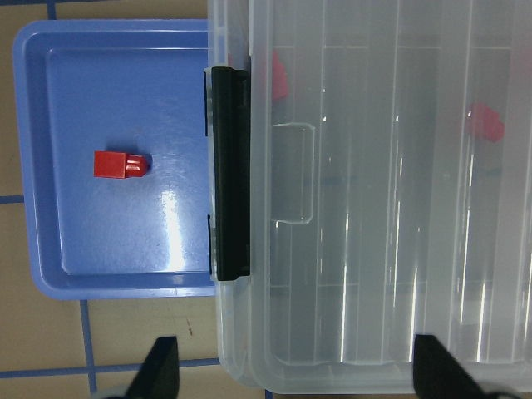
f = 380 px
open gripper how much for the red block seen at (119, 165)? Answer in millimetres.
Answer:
30 mm
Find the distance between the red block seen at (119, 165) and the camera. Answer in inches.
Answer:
18 in
